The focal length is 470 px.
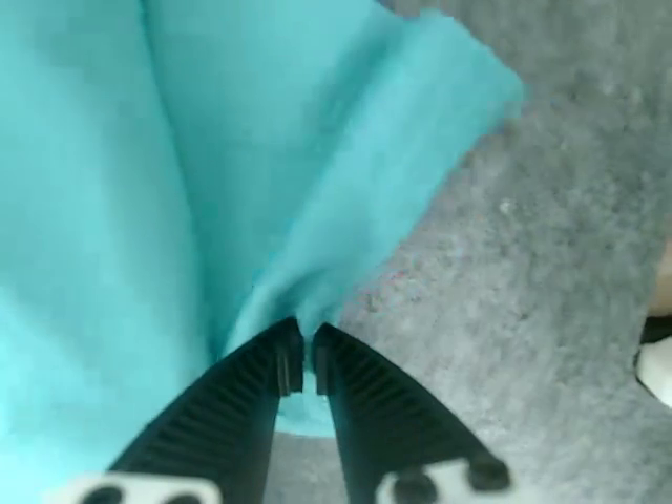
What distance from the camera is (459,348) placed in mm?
144

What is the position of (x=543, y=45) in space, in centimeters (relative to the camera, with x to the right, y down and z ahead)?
(4.7, -4.7, 10.7)

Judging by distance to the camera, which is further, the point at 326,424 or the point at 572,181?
the point at 326,424

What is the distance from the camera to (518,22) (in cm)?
10.5

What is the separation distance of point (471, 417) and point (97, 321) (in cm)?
11.7

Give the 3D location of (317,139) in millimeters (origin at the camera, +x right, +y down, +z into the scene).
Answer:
(-4, -28, 114)

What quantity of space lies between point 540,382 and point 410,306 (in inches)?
1.95

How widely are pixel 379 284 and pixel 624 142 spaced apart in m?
0.070

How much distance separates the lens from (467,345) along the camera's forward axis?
0.470 feet

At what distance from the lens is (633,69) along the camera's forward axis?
0.109 meters

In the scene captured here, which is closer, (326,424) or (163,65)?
(163,65)

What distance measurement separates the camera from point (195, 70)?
4.30 inches

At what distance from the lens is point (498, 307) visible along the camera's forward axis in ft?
0.449

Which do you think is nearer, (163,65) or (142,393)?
(163,65)

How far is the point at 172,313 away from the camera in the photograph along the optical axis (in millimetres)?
126

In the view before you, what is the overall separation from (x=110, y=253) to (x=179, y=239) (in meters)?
0.016

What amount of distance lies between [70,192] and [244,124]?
0.142 feet

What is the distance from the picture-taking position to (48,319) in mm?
123

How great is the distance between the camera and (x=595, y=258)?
0.129 m

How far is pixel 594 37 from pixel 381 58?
0.048 meters

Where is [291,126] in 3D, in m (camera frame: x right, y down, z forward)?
(-0.010, -0.030, 0.114)
